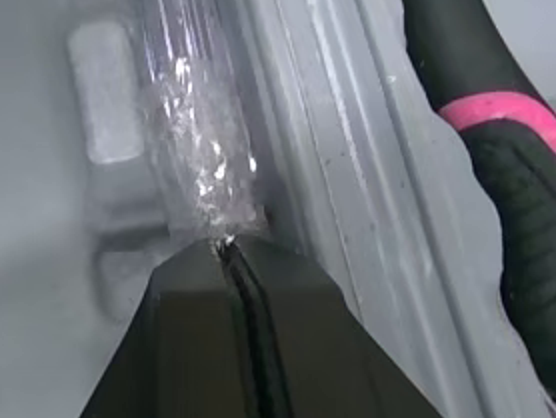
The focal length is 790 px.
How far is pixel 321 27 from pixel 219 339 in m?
0.056

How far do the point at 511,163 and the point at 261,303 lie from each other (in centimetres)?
4.6

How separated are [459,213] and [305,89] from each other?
26mm

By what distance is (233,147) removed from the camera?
11.0cm

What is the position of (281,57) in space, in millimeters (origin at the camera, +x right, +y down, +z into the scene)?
(0, -21, 110)

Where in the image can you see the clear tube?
(173, 11)

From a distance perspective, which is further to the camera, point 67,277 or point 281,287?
point 67,277

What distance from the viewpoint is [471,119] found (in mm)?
113

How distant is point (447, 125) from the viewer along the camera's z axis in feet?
0.365

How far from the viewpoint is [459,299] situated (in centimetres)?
10.1

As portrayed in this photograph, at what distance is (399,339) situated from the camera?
99 mm

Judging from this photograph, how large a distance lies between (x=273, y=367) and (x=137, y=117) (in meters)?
0.055

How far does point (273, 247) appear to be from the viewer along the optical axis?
0.326 ft

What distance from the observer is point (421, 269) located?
102 mm

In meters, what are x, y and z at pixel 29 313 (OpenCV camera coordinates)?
(-0.036, 0.015, 0.108)

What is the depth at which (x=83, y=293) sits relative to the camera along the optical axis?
0.110 meters

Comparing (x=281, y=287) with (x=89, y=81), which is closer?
(x=281, y=287)
